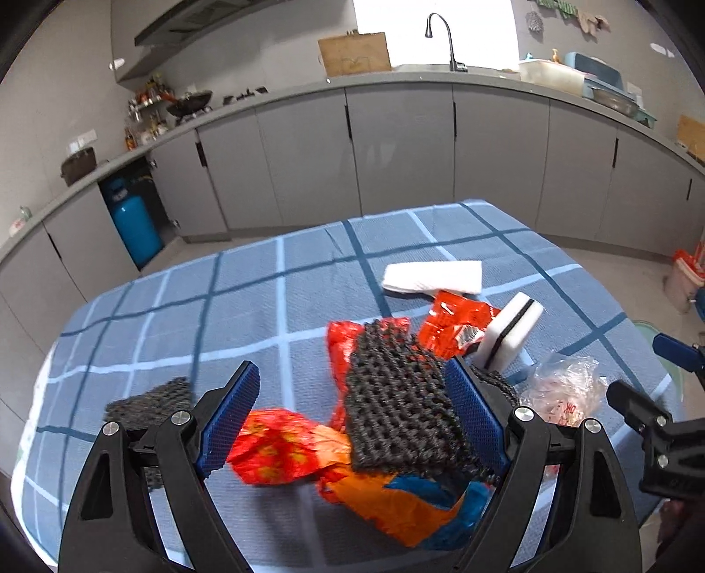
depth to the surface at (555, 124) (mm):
709
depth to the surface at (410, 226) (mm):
387
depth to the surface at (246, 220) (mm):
1407
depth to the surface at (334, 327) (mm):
211
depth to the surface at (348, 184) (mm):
1156
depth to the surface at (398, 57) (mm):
1099
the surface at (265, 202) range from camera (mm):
1307
